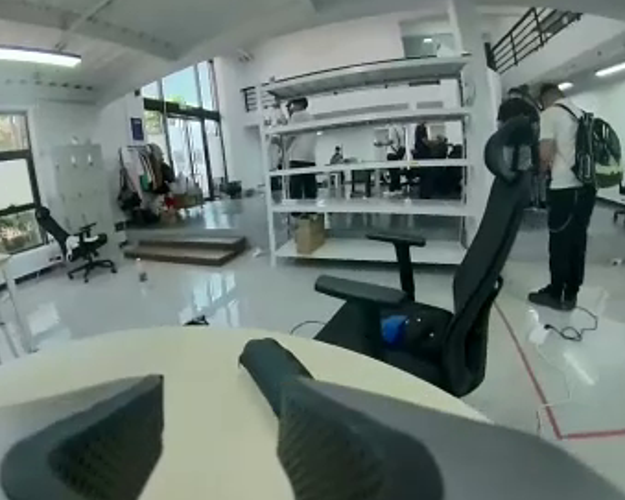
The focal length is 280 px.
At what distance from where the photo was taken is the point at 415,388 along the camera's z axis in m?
0.432

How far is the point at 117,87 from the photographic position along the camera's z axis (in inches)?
127.97

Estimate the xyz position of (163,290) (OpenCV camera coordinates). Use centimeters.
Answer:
(-148.3, 43.4, 252.6)

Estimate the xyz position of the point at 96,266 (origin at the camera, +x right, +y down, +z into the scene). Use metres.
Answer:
(-2.986, 0.270, 3.128)

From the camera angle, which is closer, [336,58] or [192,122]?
[192,122]

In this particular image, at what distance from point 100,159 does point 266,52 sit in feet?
20.462

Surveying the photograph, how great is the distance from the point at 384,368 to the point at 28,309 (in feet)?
11.311

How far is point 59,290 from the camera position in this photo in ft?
7.848

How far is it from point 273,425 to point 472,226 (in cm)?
294.3

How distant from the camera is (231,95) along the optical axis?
7.171 metres

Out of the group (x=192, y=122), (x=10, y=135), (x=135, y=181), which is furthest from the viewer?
(x=192, y=122)

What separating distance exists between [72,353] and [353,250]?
2.805 metres

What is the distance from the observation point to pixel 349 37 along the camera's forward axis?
23.169 feet

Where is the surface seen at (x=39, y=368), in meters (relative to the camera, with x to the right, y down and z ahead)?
(-0.505, 0.247, 0.347)

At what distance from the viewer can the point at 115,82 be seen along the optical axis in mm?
3184

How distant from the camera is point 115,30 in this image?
193.2cm

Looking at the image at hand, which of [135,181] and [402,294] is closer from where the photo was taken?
[402,294]

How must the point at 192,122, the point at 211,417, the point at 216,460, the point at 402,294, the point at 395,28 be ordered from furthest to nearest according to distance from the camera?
the point at 395,28, the point at 192,122, the point at 402,294, the point at 211,417, the point at 216,460

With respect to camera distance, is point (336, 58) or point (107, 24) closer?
point (107, 24)

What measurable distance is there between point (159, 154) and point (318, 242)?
3897 mm

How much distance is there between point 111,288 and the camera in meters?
2.530

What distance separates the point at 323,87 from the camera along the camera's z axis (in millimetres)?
2686

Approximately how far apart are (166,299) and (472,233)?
9.932 ft
